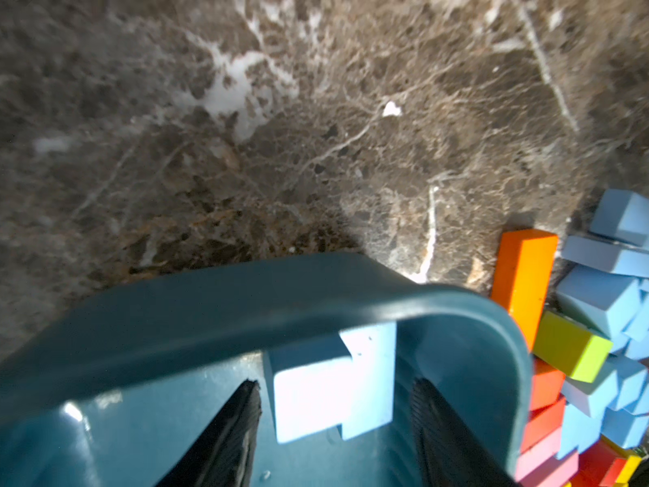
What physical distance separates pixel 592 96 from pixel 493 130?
7.6 cm

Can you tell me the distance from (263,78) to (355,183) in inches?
2.03

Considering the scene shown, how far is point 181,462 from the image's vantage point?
0.209ft

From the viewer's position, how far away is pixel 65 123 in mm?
84

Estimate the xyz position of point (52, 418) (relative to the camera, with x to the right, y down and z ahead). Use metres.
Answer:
(-0.095, 0.058, 0.100)

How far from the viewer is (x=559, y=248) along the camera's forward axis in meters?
0.183

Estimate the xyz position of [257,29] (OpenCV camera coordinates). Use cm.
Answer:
(-2.3, -6.8, 9.2)

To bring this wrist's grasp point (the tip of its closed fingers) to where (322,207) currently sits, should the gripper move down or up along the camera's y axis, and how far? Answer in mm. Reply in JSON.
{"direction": "up", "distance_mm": 62}

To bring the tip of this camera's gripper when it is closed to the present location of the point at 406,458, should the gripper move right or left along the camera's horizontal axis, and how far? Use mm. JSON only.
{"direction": "right", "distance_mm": 40}

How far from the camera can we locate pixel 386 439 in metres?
0.157

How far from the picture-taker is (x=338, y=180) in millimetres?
117

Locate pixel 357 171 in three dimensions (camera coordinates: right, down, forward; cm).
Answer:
(1.4, -3.0, 11.8)

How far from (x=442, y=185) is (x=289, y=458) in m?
0.153

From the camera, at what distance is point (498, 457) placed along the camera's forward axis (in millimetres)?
93

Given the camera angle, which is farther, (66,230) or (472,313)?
(66,230)

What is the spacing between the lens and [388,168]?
12.3 cm

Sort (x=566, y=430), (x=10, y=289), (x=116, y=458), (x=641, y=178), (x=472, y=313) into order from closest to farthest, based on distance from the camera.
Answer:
(x=472, y=313), (x=10, y=289), (x=116, y=458), (x=641, y=178), (x=566, y=430)

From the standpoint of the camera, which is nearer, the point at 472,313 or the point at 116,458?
the point at 472,313

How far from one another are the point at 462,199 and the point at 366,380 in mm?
98

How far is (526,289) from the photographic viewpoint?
0.157 m

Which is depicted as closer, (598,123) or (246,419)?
(246,419)

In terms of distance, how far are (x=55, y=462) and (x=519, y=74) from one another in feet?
0.817

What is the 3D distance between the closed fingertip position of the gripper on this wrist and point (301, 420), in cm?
1.7

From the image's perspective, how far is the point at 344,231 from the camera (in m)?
0.124

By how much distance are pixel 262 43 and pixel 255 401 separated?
4.49 inches

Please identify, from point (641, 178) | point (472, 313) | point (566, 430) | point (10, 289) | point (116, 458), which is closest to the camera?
point (472, 313)

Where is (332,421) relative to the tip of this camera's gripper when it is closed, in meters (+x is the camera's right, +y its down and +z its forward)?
(0.001, 0.016, 0.011)
